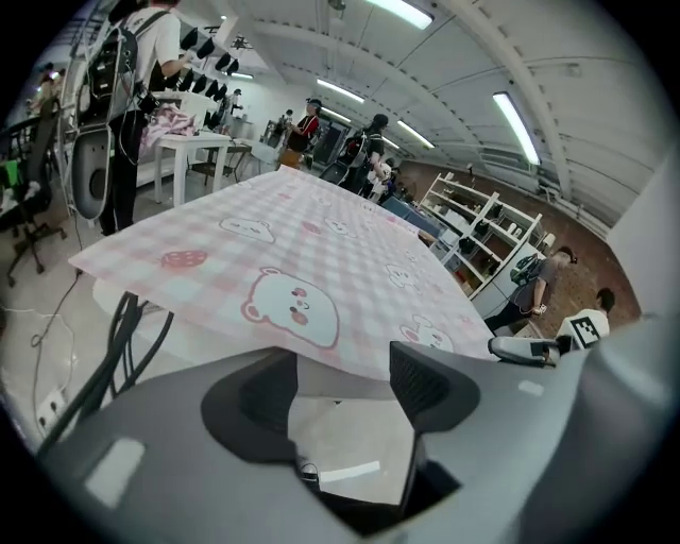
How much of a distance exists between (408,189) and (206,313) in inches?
212.25

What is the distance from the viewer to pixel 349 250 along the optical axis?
0.955ft

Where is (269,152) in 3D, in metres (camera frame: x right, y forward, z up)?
(-1.121, 2.050, 1.790)

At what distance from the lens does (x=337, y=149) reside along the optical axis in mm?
6800

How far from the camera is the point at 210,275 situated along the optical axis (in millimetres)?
127

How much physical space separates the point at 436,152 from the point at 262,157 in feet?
16.643

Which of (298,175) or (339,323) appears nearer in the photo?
(339,323)

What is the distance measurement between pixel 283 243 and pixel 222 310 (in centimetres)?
12.8

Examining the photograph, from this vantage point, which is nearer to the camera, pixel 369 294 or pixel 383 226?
pixel 369 294

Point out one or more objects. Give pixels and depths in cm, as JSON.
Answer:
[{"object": "cloth", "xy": [320, 256], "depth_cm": 23.5}]

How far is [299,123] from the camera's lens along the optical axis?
1.951 metres

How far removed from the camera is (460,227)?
2776 mm

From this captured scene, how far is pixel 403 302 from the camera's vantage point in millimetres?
238

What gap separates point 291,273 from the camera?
0.182 metres

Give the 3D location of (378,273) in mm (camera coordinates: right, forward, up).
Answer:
(65, 276, -10)

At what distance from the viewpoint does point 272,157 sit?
2159mm

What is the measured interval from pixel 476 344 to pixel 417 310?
0.156 m

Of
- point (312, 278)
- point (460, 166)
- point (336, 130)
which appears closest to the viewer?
point (312, 278)
